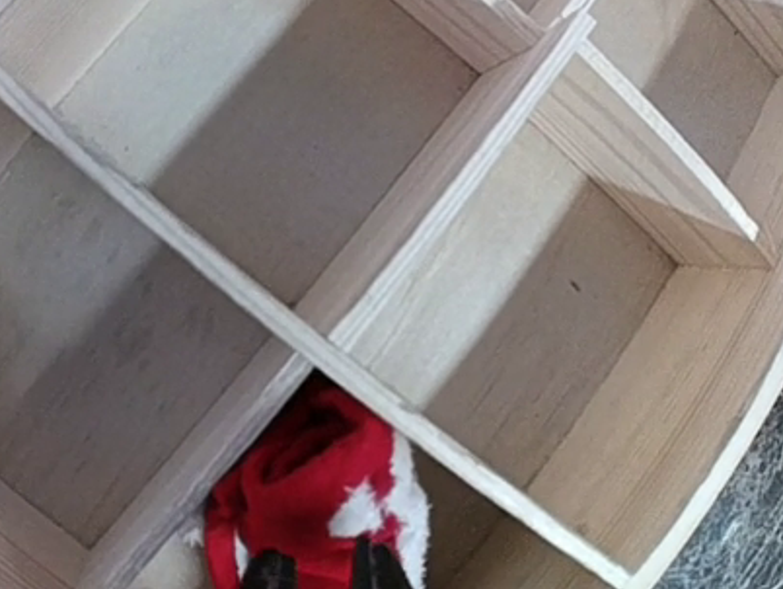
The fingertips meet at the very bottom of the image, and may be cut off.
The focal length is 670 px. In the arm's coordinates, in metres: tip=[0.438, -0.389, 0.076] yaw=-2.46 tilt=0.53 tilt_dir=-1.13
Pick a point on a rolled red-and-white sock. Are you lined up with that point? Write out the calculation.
Rolled red-and-white sock: at (316, 496)
Spot straight below the gripper: (311, 534)
Gap right in the picture ≈ 0.001 m
Gap up in the picture ≈ 0.007 m
Picture right, in the arm's axes = (cos(yaw), sin(yaw)) = (cos(-2.46), sin(-2.46)) = (-0.777, -0.630)
Picture up, in the arm's axes = (-sin(yaw), cos(yaw)) = (0.630, -0.777)
Move = gap right × picture right + gap up × picture up = 0.001 × (-0.777, -0.630) + 0.007 × (0.630, -0.777) = (0.004, -0.006) m
Goal = tip + move = (0.438, -0.389) + (0.004, -0.006) = (0.442, -0.395) m
Distance to move = √(0.004² + (-0.006)²) = 0.007 m
Lined up (within 0.02 m)? 0.007 < 0.02, so yes
